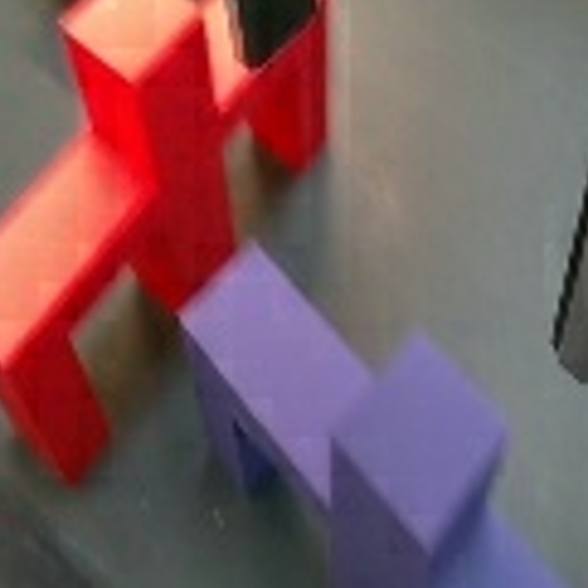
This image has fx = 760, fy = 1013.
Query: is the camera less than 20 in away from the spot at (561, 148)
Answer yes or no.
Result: Yes.
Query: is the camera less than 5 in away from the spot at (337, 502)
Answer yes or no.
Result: No.
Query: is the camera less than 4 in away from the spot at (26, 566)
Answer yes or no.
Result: No.
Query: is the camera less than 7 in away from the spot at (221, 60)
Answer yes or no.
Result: No.
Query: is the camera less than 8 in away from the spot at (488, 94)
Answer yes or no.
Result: No.
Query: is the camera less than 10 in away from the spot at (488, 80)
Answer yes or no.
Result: No.
